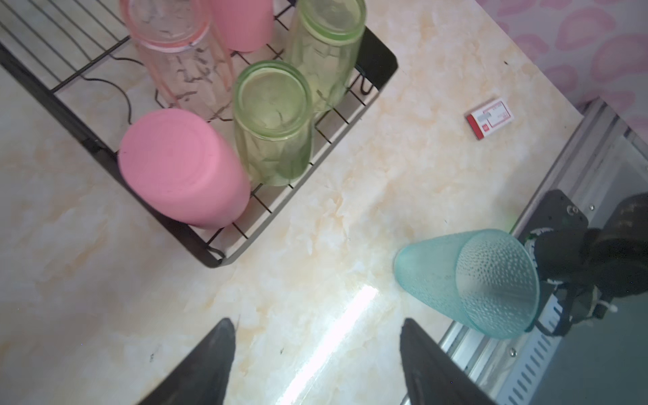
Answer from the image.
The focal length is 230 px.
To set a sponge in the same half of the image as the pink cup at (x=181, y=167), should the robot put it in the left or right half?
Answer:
Left.
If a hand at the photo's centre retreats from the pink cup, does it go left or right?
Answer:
Right.
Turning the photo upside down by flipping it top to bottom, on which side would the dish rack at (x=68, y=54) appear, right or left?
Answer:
Left.
